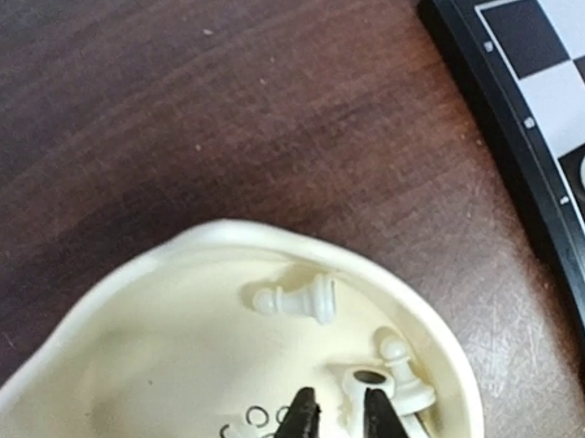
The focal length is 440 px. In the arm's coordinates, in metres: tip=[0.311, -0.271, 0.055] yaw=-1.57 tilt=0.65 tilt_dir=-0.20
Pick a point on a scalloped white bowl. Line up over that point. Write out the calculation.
Scalloped white bowl: at (163, 355)
Spot straight below the gripper: (325, 374)
Error right in the picture ≈ -0.051 m
Error up in the picture ≈ 0.004 m
Picture right, in the arm's axes = (cos(yaw), sin(yaw)) = (cos(-1.57), sin(-1.57)) = (0.001, -1.000)
Picture up, in the arm's axes = (-sin(yaw), cos(yaw)) = (1.000, 0.001)
Move = error right × picture right + error up × picture up = -0.051 × (0.001, -1.000) + 0.004 × (1.000, 0.001) = (0.004, 0.051) m
Goal = tip + move = (0.311, -0.271) + (0.004, 0.051) = (0.315, -0.220) m
Distance to move = √(0.004² + 0.051²) = 0.051 m
Lined up to begin with (within 0.02 m)? 0.051 ≥ 0.02, so no
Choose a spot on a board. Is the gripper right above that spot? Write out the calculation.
Board: at (576, 56)
Spot straight below the gripper: (325, 374)
Error right in the picture ≈ 0.101 m
Error up in the picture ≈ 0.116 m
Picture right, in the arm's axes = (cos(yaw), sin(yaw)) = (cos(-1.57), sin(-1.57)) = (0.001, -1.000)
Picture up, in the arm's axes = (-sin(yaw), cos(yaw)) = (1.000, 0.001)
Move = error right × picture right + error up × picture up = 0.101 × (0.001, -1.000) + 0.116 × (1.000, 0.001) = (0.116, -0.101) m
Goal = tip + move = (0.311, -0.271) + (0.116, -0.101) = (0.427, -0.372) m
Distance to move = √(0.116² + (-0.101)²) = 0.154 m
Lined up (within 0.02 m)? 0.154 ≥ 0.02, so no
